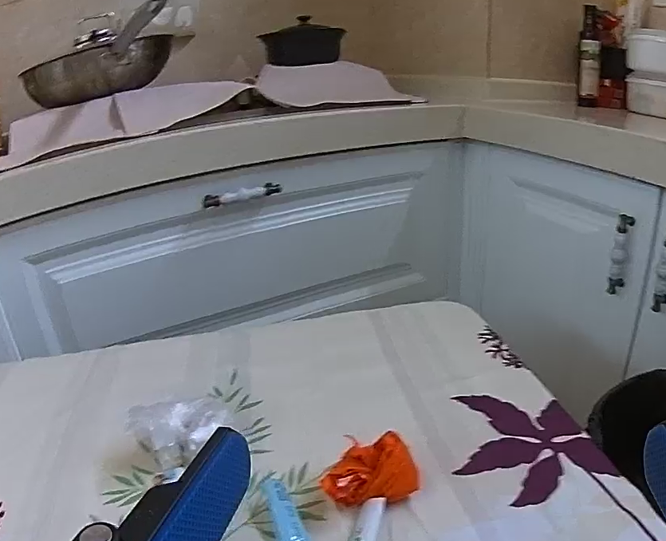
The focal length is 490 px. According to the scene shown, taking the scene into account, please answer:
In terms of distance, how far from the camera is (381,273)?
87.2 centimetres

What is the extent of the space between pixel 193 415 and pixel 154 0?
1.695 ft

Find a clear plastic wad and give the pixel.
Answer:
[172, 427]

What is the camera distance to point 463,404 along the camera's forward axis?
13.99 inches

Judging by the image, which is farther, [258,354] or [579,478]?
[258,354]

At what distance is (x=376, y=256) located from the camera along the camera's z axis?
0.85 m

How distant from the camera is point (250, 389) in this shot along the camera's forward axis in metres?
0.40

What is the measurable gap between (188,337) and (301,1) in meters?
1.02

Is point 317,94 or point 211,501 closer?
point 211,501

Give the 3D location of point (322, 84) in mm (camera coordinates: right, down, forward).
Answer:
(-29, -328, 826)

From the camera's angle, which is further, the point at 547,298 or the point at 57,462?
the point at 547,298

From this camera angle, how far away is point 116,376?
16.96 inches

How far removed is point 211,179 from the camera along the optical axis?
677mm

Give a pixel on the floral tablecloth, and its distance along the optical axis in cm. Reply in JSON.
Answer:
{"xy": [41, 423], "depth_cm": 36.9}

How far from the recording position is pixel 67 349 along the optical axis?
2.168 feet

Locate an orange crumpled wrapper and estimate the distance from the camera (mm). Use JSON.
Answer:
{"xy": [376, 471], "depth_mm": 268}

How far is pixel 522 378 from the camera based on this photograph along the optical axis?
374 mm

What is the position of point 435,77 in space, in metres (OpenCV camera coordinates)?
(0.218, -0.444, 1.043)

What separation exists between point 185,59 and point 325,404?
1.01 meters

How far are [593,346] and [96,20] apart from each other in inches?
41.74
